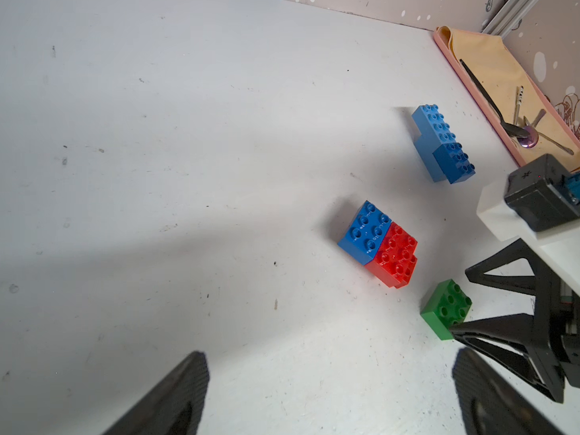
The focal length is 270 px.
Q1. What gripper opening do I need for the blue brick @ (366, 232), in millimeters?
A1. 31 mm

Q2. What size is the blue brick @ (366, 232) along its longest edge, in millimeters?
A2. 50 mm

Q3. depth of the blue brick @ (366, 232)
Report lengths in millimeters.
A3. 250 mm

